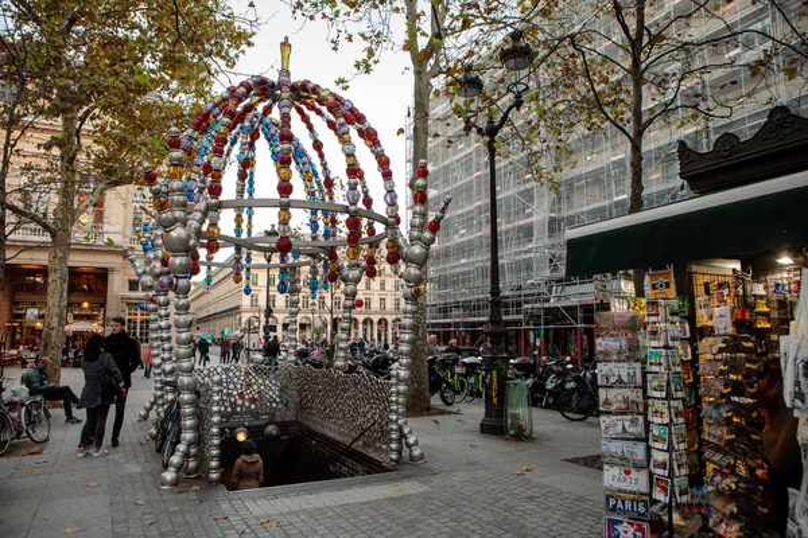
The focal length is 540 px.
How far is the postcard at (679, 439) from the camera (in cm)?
428.5
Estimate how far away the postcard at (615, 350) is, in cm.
433.2
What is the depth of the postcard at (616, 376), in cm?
427.0
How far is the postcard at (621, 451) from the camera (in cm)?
419.1
